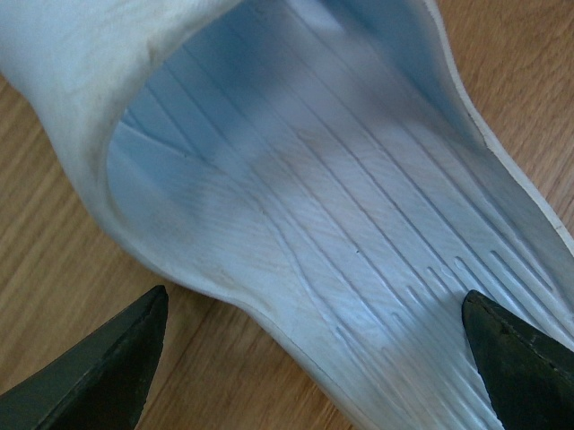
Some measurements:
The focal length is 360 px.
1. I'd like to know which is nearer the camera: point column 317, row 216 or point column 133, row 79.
Point column 133, row 79
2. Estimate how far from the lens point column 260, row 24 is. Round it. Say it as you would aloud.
Five inches
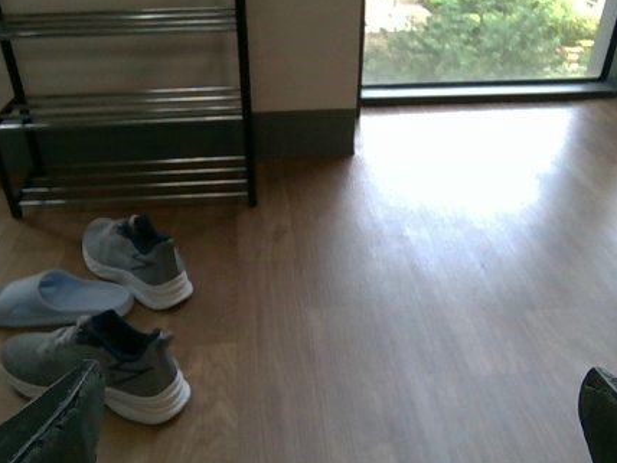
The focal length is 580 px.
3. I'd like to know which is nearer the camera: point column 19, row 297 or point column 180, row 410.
Point column 180, row 410
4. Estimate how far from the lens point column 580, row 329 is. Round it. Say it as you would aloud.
Thirty-five inches
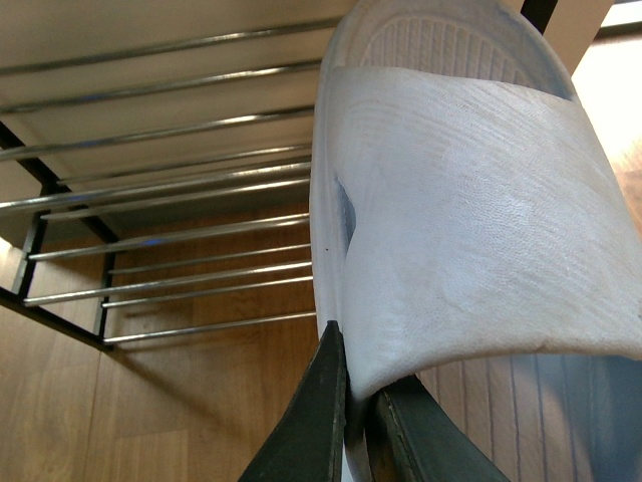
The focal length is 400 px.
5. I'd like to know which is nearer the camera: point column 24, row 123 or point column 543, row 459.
Point column 543, row 459
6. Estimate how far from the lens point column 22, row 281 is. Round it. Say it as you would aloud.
Twenty inches
